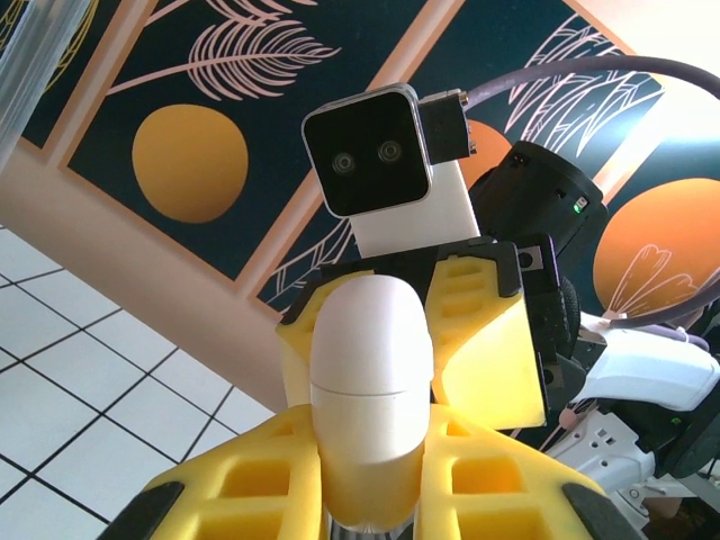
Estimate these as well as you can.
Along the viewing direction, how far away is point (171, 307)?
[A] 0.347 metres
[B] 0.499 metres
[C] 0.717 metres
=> [C] 0.717 metres
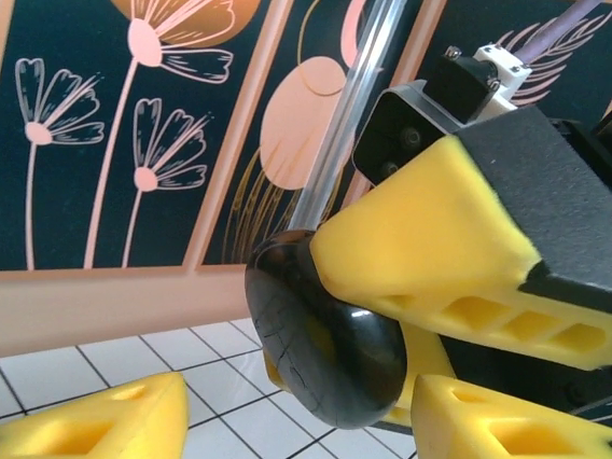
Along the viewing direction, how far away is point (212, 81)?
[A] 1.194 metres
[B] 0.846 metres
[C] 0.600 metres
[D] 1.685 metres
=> [C] 0.600 metres
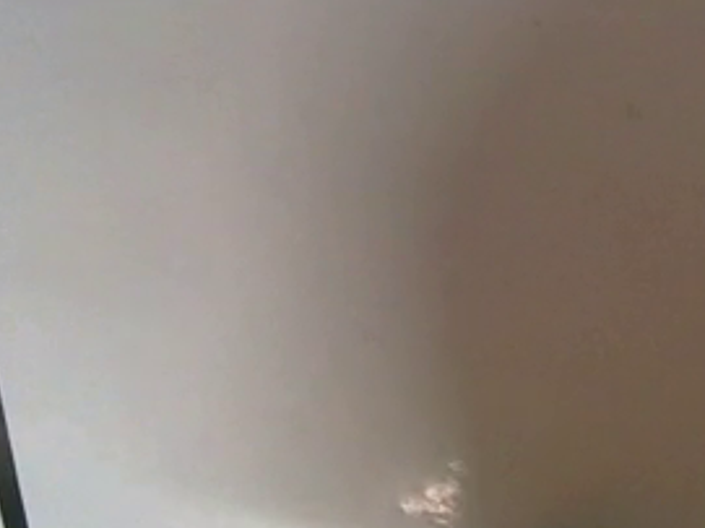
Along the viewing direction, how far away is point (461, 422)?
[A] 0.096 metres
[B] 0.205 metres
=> [A] 0.096 metres
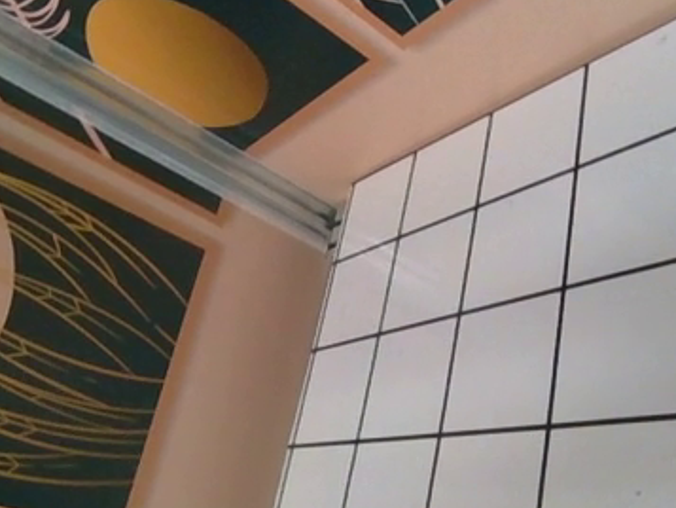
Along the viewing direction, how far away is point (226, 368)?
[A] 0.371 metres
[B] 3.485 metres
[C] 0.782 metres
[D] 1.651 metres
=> [C] 0.782 metres
